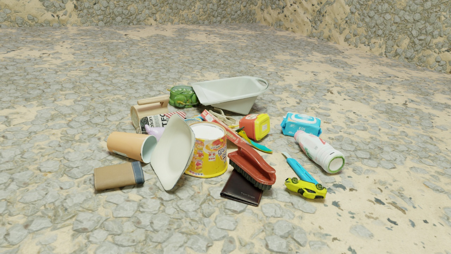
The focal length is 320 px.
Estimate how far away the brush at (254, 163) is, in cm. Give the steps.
Edge pixels: (229, 153), (270, 188)
Actual size across the view ≈ 13.8 cm
Apparent size = sqrt((270 - 229)^2 + (188 - 153)^2) = 54 px
Depth = focal length * actual size / apparent size = 320 * 13.8 / 54 = 81.8 cm
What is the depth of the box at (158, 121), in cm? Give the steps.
Edge pixels: (137, 130), (184, 112)
Actual size across the view ≈ 16.2 cm
Apparent size = sqrt((184 - 137)^2 + (130 - 112)^2) = 50 px
Depth = focal length * actual size / apparent size = 320 * 16.2 / 50 = 103.7 cm
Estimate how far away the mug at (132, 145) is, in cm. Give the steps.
Edge pixels: (108, 136), (153, 150)
Actual size across the view ≈ 12.9 cm
Apparent size = sqrt((153 - 108)^2 + (150 - 136)^2) = 47 px
Depth = focal length * actual size / apparent size = 320 * 12.9 / 47 = 87.8 cm
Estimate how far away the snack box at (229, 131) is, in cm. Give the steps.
Edge pixels: (203, 110), (246, 144)
Actual size across the view ≈ 16.7 cm
Apparent size = sqrt((246 - 203)^2 + (144 - 110)^2) = 55 px
Depth = focal length * actual size / apparent size = 320 * 16.7 / 55 = 97.2 cm
